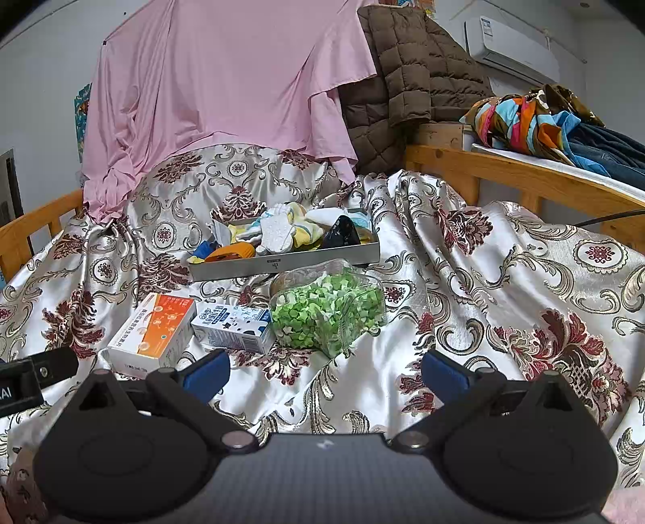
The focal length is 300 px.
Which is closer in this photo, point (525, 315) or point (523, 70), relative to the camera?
point (525, 315)

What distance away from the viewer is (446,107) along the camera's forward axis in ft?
2.468

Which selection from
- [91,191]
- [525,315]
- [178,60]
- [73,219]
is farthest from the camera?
[178,60]

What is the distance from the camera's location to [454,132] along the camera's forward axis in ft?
2.218

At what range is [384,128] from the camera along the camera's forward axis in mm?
843

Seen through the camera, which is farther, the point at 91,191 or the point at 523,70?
the point at 523,70

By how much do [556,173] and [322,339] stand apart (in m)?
0.485

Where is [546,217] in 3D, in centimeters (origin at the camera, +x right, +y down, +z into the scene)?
(41.5, -11.7, 44.4)

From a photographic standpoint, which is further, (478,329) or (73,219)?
(73,219)

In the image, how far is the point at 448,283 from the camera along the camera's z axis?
1.244 feet

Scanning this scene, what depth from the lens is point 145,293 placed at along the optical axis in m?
0.454

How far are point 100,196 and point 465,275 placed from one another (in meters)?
1.046

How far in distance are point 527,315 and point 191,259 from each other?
0.556 metres

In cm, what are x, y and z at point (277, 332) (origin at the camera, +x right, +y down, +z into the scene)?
(-6.0, 6.5, 36.3)

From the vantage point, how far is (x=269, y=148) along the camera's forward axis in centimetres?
90.0

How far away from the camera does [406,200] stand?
66.9 centimetres

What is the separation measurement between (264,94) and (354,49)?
43.7 centimetres

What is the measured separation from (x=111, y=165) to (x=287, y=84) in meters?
0.806

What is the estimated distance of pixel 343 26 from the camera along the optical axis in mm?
764

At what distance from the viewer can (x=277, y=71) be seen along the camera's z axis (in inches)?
39.84

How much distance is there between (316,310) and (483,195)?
0.516 meters

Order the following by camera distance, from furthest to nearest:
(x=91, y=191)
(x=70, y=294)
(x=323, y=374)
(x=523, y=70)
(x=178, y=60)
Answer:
(x=523, y=70) > (x=178, y=60) > (x=91, y=191) > (x=70, y=294) > (x=323, y=374)

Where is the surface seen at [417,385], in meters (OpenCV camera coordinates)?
(0.086, 0.100, 0.261)
